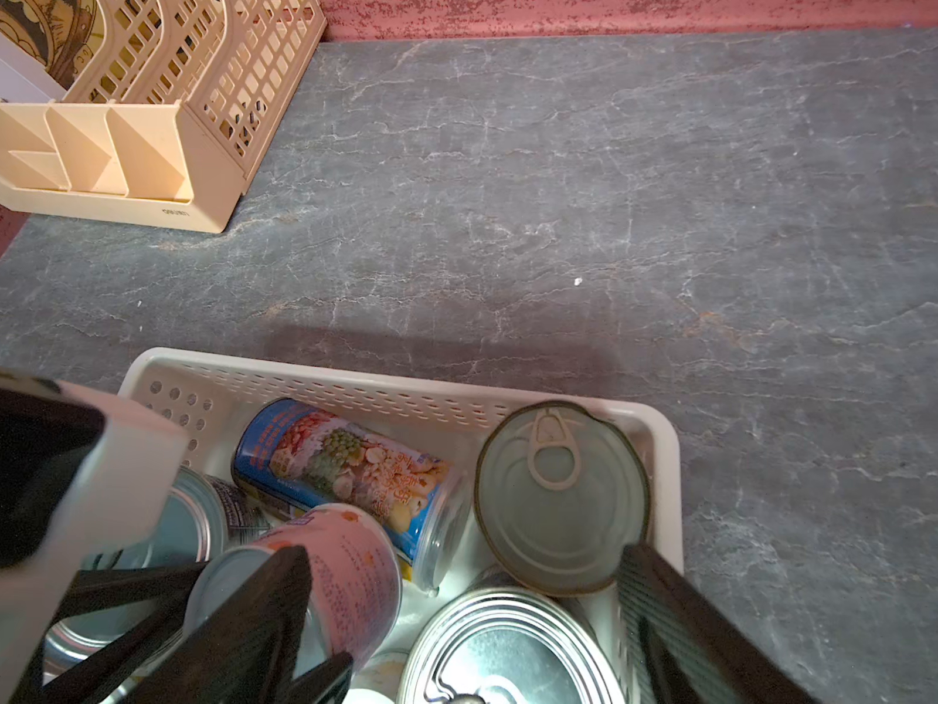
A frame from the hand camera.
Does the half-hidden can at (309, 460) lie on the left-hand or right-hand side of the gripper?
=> left
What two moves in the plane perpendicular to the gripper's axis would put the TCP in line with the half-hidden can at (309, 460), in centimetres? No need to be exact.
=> 9 centimeters left and 8 centimeters down
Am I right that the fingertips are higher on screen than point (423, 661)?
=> yes
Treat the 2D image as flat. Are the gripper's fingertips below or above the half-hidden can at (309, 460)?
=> below
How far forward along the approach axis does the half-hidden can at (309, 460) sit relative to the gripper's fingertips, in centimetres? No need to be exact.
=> 12 centimeters
